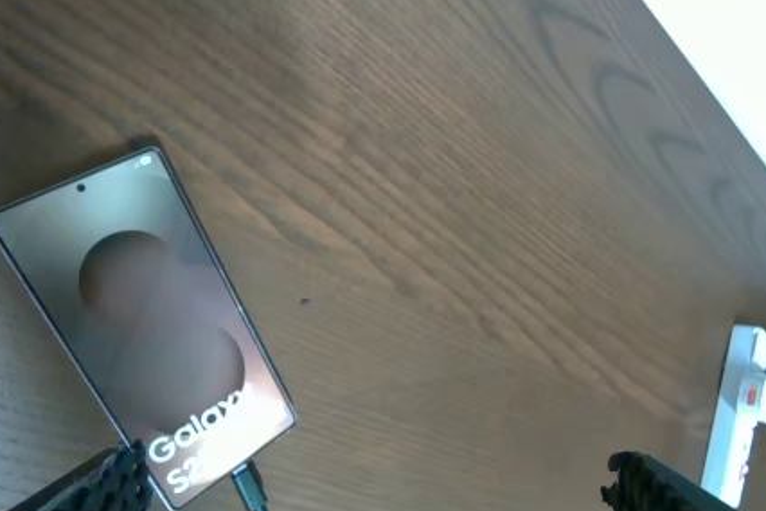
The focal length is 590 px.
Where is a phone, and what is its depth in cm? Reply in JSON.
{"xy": [105, 242], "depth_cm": 25.9}
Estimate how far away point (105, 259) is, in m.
0.259
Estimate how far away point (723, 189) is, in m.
0.661
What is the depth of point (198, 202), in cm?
29.3
